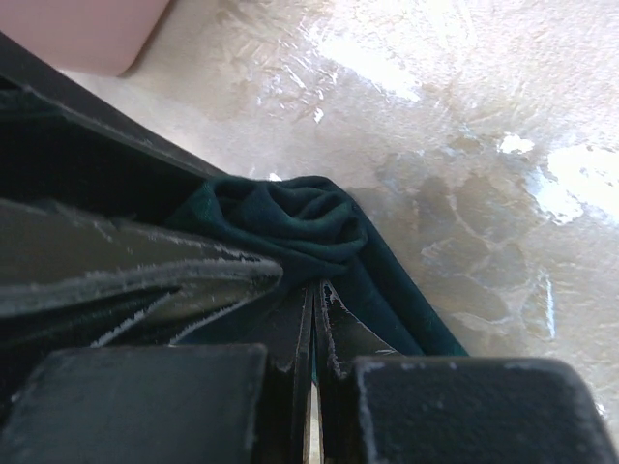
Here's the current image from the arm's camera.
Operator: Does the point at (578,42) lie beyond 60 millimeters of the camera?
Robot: Yes
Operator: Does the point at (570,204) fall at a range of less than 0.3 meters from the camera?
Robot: Yes
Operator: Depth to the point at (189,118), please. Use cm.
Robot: Roughly 18.9 centimeters
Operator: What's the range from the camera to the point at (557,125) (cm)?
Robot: Roughly 12.4 centimeters
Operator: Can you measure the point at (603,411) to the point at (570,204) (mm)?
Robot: Roughly 72 millimeters
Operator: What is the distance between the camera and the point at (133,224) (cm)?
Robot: Roughly 6.7 centimeters
